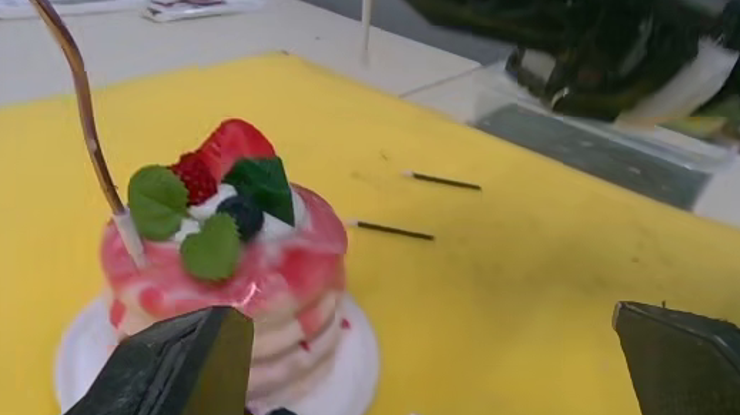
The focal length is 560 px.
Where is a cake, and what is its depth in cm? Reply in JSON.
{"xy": [235, 237], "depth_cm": 16.5}
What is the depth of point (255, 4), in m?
0.759
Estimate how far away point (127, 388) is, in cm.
6.6
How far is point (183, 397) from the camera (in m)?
0.065
